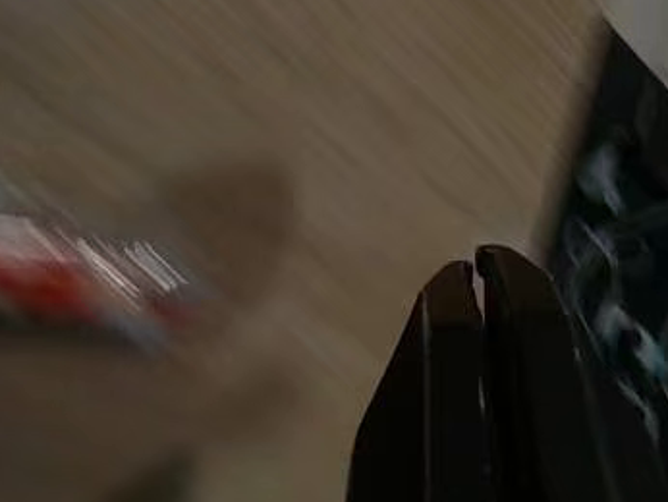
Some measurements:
From the look of it, the spot at pixel (406, 423) is 7.5 cm from the camera.
The spot at pixel (481, 418) appears at a camera distance of 7.4 cm.
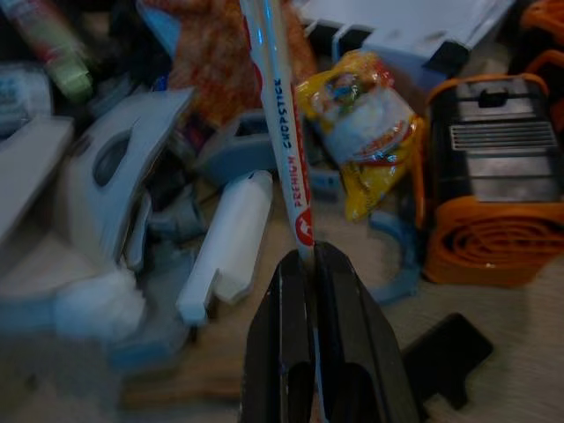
From the look of it, the spot at pixel (30, 408) is 18.5 cm from the camera.
The spot at pixel (542, 241) appears at a camera distance of 13.2 cm.
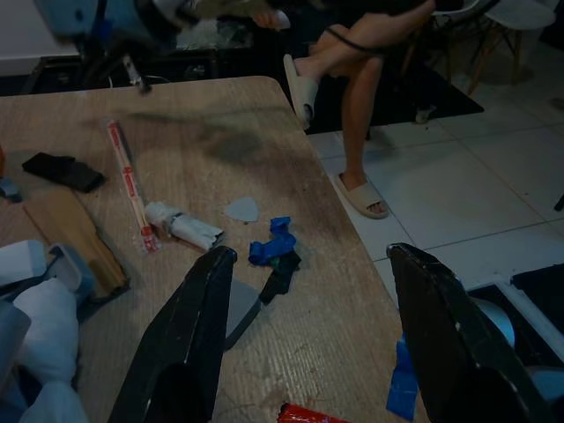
From the look of it, the spot at pixel (341, 348) is 24.5 cm from the camera.
The spot at pixel (538, 351) appears at a camera distance of 89.1 cm.
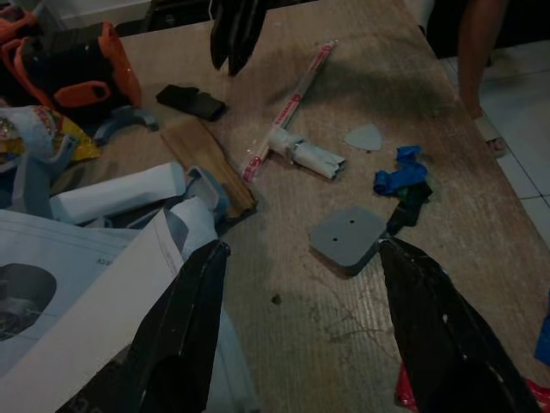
From the look of it, the spot at pixel (143, 237) is 17.2 cm from the camera.
The spot at pixel (423, 329) appears at a camera distance of 8.1 cm.
